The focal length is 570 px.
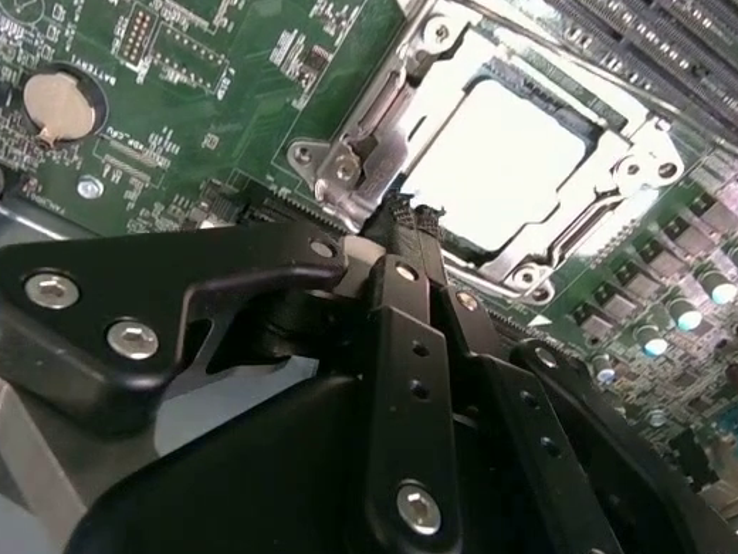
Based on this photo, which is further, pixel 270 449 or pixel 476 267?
pixel 476 267

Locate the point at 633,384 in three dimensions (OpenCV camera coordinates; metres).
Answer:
(0.103, 0.042, 0.220)

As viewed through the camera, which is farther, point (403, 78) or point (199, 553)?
point (403, 78)

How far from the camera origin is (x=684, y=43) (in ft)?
0.477

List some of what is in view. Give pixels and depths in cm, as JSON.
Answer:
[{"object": "cpu cover", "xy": [368, 132], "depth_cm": 15.8}, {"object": "coin battery", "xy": [60, 102], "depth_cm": 15.5}]

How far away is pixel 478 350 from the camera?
108mm

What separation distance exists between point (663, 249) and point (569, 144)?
0.052m

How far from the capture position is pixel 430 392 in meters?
0.084

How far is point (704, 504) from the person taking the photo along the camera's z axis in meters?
0.093

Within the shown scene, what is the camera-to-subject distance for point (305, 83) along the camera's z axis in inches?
6.14

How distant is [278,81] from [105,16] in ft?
0.159

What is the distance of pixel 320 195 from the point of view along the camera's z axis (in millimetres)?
170

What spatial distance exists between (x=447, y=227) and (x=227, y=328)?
0.308 feet

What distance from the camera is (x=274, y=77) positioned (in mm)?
155

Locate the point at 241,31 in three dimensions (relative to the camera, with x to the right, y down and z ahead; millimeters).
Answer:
(-34, -66, 149)

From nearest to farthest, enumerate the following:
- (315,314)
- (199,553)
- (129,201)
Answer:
1. (199,553)
2. (315,314)
3. (129,201)

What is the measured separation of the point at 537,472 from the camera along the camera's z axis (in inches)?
3.05

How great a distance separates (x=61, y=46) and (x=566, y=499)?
0.538ft
